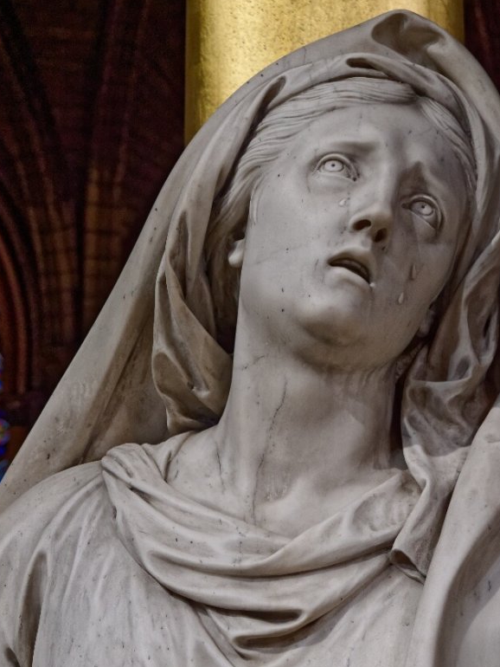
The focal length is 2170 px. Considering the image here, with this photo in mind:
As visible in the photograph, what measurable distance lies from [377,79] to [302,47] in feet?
0.75

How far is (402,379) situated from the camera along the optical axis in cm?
293

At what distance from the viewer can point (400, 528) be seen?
2694 mm

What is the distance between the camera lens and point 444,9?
365cm

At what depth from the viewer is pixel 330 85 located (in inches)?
117

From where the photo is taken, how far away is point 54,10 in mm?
10736

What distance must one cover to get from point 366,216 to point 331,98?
0.77 feet

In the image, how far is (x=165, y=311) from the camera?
298 cm

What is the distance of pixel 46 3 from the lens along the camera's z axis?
35.2 feet

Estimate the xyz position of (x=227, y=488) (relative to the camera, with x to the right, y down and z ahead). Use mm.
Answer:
(-30, 203, 2849)

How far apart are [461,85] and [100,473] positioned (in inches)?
29.0

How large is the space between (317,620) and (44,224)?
8.37 meters

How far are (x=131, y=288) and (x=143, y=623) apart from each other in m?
0.53

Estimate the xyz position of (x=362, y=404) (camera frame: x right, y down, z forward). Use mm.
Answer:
(149, 94, 2854)

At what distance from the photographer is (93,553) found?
2792 millimetres

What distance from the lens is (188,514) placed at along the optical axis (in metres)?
2.76

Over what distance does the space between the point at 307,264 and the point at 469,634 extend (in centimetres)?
53

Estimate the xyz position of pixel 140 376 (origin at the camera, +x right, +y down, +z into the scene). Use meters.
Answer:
(-0.15, 0.06, 3.06)
